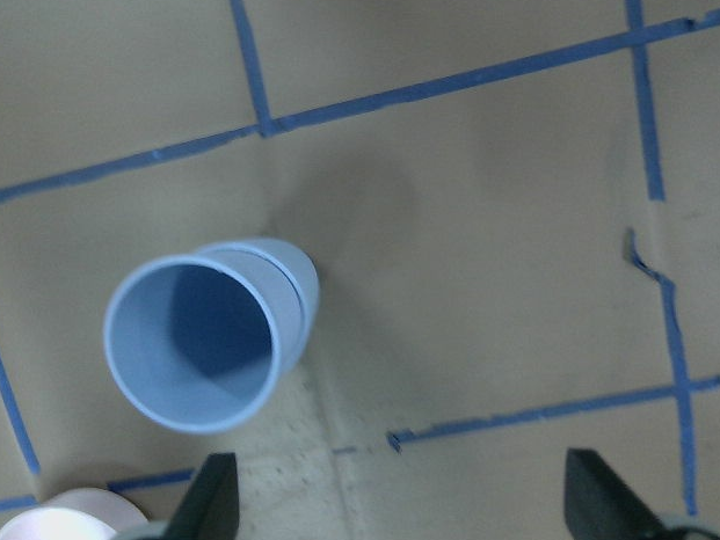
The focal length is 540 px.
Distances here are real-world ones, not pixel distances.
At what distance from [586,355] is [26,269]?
0.403m

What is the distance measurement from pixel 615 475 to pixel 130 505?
1.265ft

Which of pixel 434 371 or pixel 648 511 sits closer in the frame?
pixel 648 511

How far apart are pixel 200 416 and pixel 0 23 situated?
30.6 cm

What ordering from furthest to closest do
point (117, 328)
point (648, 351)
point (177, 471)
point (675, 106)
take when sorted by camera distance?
1. point (177, 471)
2. point (648, 351)
3. point (675, 106)
4. point (117, 328)

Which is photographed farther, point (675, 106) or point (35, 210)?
point (35, 210)

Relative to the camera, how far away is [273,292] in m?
0.249

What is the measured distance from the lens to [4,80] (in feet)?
1.195

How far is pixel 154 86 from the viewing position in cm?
35.7

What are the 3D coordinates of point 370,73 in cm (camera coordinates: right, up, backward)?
(0.7, 12.7, -34.6)

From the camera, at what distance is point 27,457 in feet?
1.371

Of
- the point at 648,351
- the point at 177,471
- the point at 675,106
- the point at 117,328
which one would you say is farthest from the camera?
the point at 177,471

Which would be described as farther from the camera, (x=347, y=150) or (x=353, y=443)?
(x=353, y=443)

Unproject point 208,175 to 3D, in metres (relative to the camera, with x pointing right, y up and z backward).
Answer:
(-0.104, 0.065, -0.366)

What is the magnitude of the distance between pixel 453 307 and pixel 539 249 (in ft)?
0.227

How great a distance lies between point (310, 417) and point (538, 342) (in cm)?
17.2

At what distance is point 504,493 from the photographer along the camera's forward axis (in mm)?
393

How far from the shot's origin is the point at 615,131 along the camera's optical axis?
0.341 metres

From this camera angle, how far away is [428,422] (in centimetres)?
38.8

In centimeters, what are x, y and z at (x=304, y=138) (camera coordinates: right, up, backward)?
(-3.7, 8.8, -35.6)

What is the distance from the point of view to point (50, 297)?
392 mm

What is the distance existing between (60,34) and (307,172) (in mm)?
188

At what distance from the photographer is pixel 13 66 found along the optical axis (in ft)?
1.188
